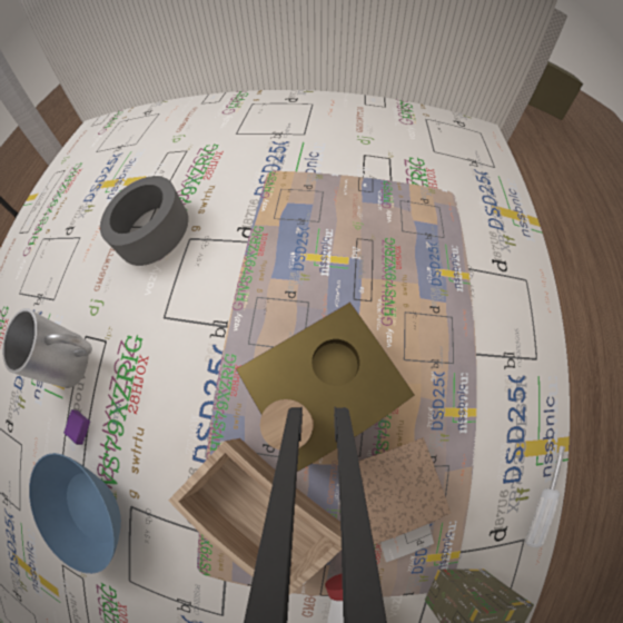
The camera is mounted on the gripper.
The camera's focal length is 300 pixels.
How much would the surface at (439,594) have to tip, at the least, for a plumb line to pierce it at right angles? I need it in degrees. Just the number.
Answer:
90
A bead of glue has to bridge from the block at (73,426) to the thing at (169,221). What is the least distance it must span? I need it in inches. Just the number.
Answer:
7.5
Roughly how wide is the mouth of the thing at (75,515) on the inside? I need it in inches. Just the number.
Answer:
5.1
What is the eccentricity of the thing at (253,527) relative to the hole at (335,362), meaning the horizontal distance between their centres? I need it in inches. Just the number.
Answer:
5.7
